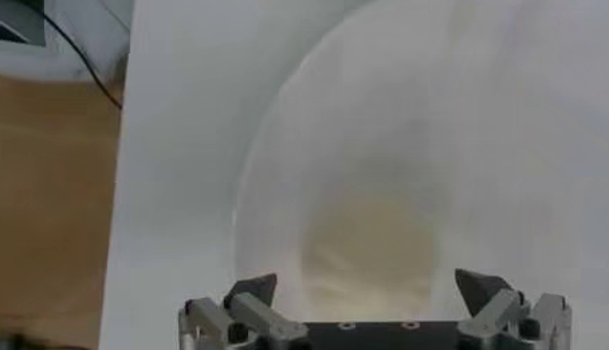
- Could you estimate how far the surface at (365,287) is from the camera? Reply in plain English.
- Estimated at 10.1 in.
- How far from the camera would you say the baozi at (365,240) is? Reply in plain English.
- Looks like 10.0 in.
- Need depth of the surface at (290,219) from the camera. Reply in plain English.
- I'd say 9.9 in.
- Range to the surface at (344,10)? Reply in plain English.
- The camera is 9.7 in from the surface at (344,10).
- What's the z-distance of the surface at (247,99) from the camera? Reply in plain English.
- Maybe 9.9 in.
- need distance the baozi at (365,240) to the surface at (290,219)
Reply in plain English.
- About 1.8 in, straight-line.
- From the surface at (228,255), how far is the surface at (480,142)? Reply in plain English.
- Estimated: 6.2 in.
